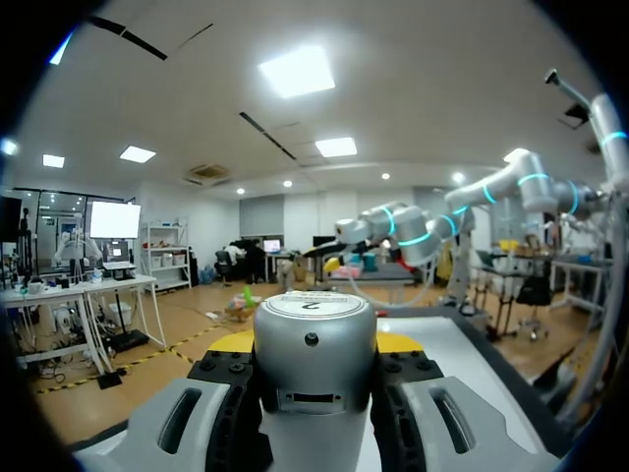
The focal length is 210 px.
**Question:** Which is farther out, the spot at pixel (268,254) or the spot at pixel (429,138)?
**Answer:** The spot at pixel (268,254).

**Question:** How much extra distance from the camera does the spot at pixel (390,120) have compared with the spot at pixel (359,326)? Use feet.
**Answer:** 7.4 feet.

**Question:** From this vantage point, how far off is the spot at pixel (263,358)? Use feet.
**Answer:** 0.2 feet.

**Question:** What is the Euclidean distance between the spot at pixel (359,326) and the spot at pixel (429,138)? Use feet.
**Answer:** 11.6 feet.

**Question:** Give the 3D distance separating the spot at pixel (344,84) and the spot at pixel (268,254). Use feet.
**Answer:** 13.7 feet.

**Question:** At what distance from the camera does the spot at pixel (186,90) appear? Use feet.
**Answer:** 4.6 feet.

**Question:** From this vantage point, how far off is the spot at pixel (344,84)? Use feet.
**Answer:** 5.6 feet.

